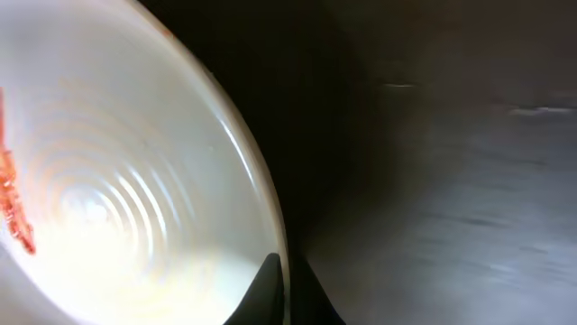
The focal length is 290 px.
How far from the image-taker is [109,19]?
0.103 metres

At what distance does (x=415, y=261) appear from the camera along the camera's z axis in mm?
91

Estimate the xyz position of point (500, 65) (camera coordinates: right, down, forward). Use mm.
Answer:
(52, -23, 70)

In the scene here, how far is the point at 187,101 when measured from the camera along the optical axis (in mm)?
102

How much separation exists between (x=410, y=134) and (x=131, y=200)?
0.371ft

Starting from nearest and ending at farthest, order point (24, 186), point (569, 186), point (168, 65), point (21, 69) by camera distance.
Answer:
point (569, 186) < point (168, 65) < point (21, 69) < point (24, 186)

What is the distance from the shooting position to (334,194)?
0.306ft

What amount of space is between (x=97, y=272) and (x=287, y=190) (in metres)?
0.116

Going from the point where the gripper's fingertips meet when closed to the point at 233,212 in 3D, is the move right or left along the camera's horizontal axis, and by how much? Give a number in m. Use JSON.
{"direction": "left", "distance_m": 0.019}

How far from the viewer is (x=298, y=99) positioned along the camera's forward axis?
3.45 inches

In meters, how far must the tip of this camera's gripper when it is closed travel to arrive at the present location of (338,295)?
0.025

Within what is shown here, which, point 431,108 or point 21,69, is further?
point 21,69

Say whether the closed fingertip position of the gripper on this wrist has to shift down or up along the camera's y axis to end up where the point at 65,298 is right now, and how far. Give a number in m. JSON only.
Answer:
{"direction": "down", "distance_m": 0.042}

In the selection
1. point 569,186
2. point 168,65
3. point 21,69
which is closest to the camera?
point 569,186

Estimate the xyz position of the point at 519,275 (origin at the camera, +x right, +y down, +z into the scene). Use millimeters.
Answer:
(67, 33, 83)

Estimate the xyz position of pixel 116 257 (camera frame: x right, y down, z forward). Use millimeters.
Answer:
(-81, 46, 138)

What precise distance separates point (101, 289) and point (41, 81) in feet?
0.340

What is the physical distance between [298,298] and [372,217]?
3.8cm

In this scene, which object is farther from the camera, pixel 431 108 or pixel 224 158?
pixel 224 158

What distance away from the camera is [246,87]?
0.300ft

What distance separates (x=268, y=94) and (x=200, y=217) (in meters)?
0.057

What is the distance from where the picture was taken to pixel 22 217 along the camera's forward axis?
0.151 m

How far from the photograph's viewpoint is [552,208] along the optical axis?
7.5 centimetres

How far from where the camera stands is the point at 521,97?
7.1cm

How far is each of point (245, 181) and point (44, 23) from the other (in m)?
0.100

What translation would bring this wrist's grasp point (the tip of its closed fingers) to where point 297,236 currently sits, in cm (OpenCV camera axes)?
(0.4, -0.8, 0.9)
